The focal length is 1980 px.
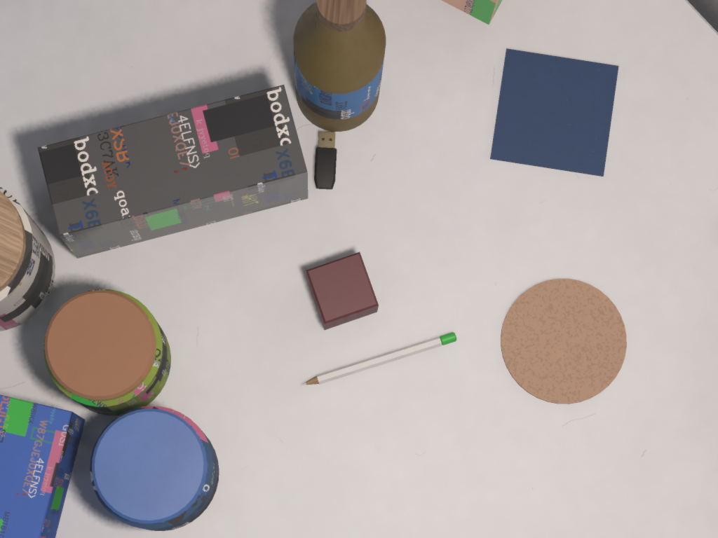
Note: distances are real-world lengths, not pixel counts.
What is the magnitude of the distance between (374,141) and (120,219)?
0.210m

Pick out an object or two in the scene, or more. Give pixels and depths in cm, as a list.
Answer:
- box (175, 171): 130.4 cm
- plug (325, 161): 139.8 cm

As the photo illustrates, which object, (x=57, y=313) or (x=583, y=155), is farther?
(x=583, y=155)

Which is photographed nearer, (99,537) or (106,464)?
(106,464)

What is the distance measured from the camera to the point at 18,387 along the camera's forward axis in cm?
137.9

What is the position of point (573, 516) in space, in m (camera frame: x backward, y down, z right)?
(-1.375, 0.172, 0.149)

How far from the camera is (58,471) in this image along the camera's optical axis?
1303mm

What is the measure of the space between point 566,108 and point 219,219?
0.852 feet

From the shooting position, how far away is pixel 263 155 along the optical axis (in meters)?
1.307

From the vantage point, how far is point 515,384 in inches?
54.62

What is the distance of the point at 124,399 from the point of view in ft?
4.238

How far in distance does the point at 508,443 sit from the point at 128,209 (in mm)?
313

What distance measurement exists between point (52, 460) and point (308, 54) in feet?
1.030

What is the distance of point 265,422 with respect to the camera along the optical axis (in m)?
1.380

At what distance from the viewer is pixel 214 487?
4.405 feet

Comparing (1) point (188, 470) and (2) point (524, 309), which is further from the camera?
(2) point (524, 309)

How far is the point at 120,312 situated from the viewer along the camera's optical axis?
4.204 ft

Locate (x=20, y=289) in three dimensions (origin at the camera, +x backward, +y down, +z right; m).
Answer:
(-1.288, 0.013, -0.220)
